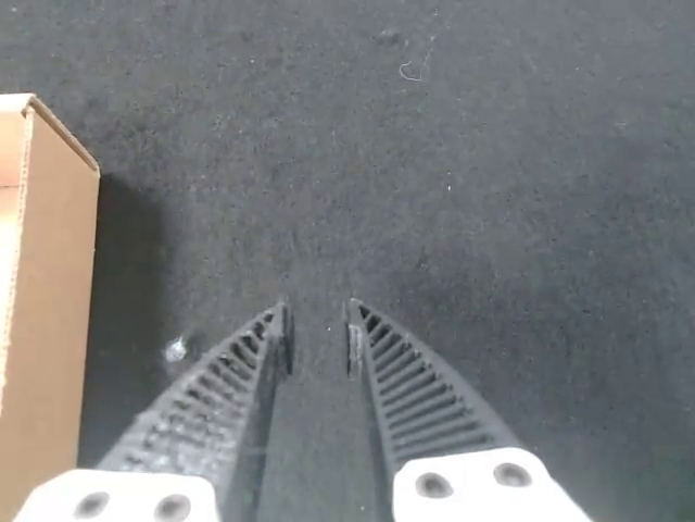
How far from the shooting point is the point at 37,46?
229 mm

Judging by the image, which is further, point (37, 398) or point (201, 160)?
point (201, 160)

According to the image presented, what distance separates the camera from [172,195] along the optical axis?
0.667 feet

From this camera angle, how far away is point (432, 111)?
0.703 ft

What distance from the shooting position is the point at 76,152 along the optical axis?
187 millimetres

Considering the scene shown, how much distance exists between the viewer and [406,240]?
0.641 feet

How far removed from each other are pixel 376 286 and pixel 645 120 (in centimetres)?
13.7

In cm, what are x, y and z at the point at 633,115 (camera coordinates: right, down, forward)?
(12.6, -6.0, 21.2)

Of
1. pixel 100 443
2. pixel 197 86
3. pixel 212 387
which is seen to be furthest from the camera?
pixel 197 86

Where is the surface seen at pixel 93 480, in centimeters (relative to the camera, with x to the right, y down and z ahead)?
(-3.8, 3.5, 7.6)

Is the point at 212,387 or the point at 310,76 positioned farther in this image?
the point at 310,76

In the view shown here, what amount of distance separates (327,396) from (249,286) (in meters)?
0.051

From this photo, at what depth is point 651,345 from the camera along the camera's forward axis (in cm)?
18.1

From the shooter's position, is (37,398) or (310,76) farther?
(310,76)

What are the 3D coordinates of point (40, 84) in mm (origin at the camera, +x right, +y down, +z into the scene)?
(-135, -77, 222)

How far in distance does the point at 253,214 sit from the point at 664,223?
0.537 feet

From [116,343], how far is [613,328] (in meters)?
0.184

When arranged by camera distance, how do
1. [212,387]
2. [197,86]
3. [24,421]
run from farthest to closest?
[197,86] → [24,421] → [212,387]

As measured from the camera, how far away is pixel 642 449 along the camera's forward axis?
0.556 feet

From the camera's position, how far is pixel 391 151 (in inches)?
8.20

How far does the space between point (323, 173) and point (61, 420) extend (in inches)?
5.10

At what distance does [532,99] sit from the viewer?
0.707 feet

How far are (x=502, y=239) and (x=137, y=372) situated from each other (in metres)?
0.147
